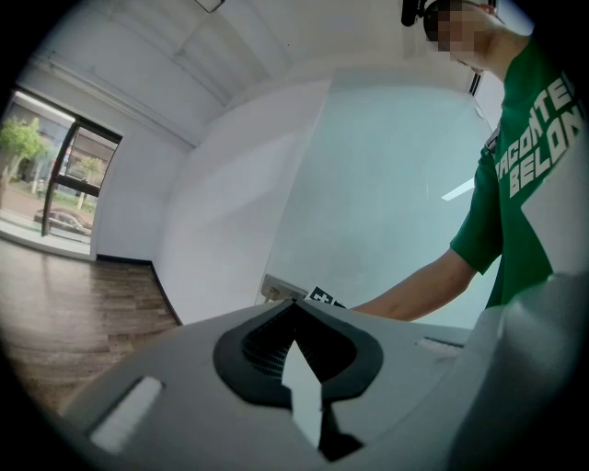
Question: Report the depth value at the point at <190, 143>. A rough figure will do.
Answer: ~1614 mm

Question: how far past the point at <284, 234> is the point at <229, 243>, depth-wise
A rough figure will do.
Answer: ~163 mm

Question: Quick one: depth of the point at <210, 157>? A rough figure will do.
Answer: ~1309 mm

